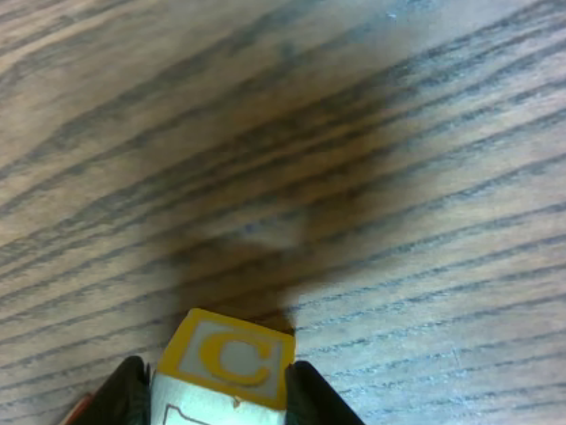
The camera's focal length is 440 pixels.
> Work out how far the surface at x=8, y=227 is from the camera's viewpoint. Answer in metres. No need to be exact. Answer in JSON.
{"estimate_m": 0.12}
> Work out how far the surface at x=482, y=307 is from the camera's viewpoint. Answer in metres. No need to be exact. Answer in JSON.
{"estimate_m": 0.11}
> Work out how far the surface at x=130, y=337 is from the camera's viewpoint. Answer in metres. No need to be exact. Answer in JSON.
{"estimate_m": 0.12}
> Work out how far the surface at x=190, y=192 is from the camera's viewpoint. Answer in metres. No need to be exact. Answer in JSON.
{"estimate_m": 0.11}
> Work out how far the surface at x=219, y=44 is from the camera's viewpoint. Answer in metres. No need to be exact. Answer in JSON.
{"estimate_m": 0.10}
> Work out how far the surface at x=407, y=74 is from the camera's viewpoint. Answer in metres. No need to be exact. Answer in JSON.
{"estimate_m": 0.10}
